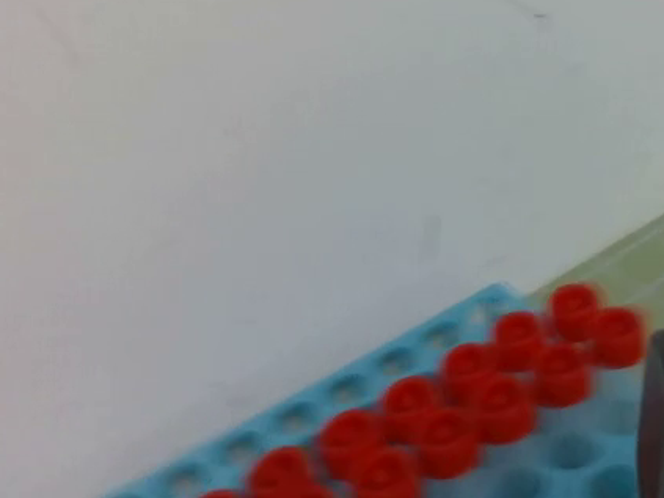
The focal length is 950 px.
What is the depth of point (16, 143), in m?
0.452
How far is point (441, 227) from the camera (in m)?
0.614
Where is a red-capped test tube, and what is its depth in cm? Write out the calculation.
Location: (449, 439)
Edge pixels: (418, 455), (477, 455)
Apparent span = 477 - 418 = 59 px
Physical span ≈ 2.6 cm
Distance = focal length · physical span / apparent span = 950 · 2.6 / 59 = 41.9 cm
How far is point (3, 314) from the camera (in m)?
0.471
